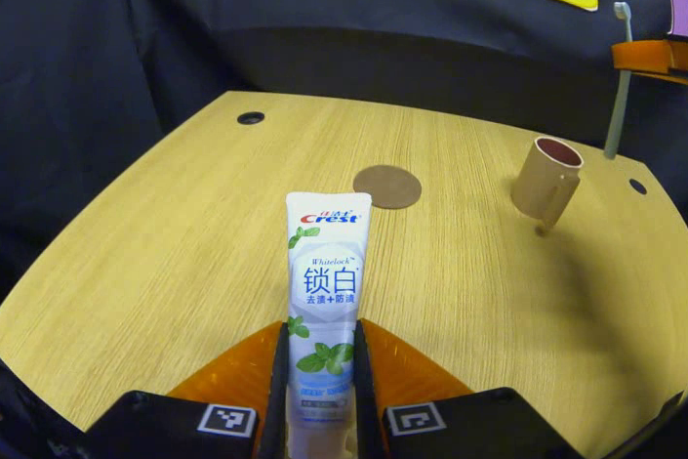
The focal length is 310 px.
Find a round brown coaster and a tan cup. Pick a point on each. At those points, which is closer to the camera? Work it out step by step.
Round brown coaster: pixel (387, 187), depth: about 40.7 cm
Tan cup: pixel (546, 180), depth: about 31.9 cm
Compare the depths: 31.9 < 40.7
Answer: tan cup
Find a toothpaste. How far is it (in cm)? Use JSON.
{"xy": [327, 283], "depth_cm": 13.2}
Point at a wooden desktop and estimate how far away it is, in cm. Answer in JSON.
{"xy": [171, 253], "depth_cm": 31.9}
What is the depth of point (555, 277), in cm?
28.3
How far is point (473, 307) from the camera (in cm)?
26.5
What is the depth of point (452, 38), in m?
0.488
